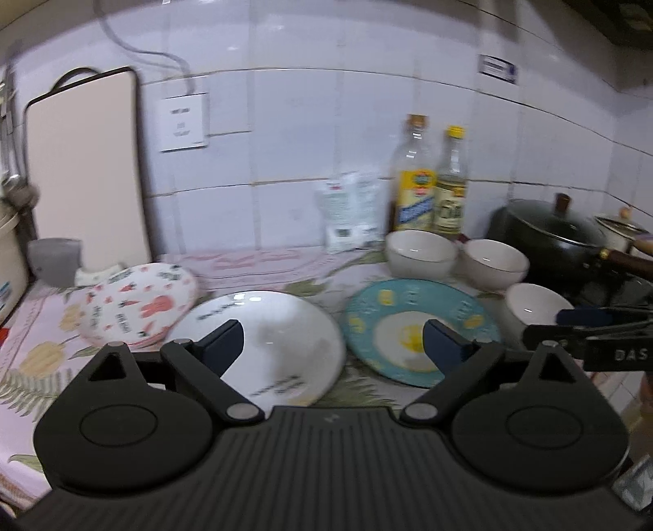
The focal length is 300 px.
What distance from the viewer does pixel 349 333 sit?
344mm

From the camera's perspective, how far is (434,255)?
1.701 ft

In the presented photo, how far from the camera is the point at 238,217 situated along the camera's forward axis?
1.796 feet

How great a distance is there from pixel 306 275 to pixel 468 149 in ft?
1.430

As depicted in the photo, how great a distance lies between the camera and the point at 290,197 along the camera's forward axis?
21.84 inches

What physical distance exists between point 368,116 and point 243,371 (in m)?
0.460

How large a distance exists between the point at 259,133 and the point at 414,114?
0.900 feet

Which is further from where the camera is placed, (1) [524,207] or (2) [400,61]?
(1) [524,207]

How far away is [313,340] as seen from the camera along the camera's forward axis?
33.2cm

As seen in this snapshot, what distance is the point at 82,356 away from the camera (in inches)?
11.72

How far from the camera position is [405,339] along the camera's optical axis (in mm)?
365

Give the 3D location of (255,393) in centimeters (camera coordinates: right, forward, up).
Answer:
(-7.5, 28.5, -14.4)

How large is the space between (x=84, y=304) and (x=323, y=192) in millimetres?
443

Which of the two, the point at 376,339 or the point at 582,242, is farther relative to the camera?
the point at 582,242

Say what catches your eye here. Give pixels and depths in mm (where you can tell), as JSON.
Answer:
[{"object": "teal fried-egg plate", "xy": [416, 327]}, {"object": "cleaver", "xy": [55, 262]}, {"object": "white bag", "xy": [351, 213], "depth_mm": 549}, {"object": "cutting board", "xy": [86, 168], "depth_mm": 390}, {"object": "carrot-and-rabbit plate", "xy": [139, 306], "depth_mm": 394}]

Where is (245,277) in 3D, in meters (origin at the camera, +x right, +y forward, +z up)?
(-0.138, 0.494, -0.040)

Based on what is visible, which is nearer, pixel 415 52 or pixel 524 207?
pixel 415 52

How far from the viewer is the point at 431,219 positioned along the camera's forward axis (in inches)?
23.84
